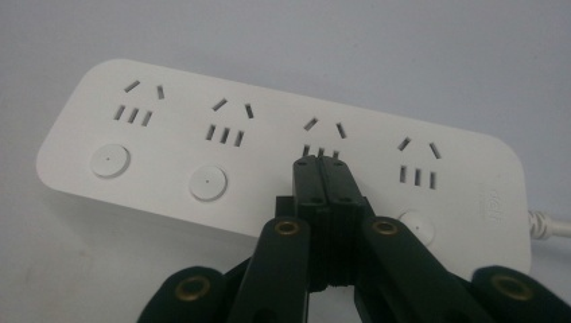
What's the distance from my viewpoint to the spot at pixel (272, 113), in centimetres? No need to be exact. Estimated at 13 centimetres.
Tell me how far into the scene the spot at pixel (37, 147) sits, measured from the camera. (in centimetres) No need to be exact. 15 centimetres, roughly.
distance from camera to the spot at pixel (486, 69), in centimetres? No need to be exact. The spot at pixel (486, 69) sits about 19 centimetres away.
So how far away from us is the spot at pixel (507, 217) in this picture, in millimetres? Roughly 117 millimetres.
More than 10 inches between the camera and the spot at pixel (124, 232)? No.
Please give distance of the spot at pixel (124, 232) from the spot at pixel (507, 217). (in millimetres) roughly 168 millimetres
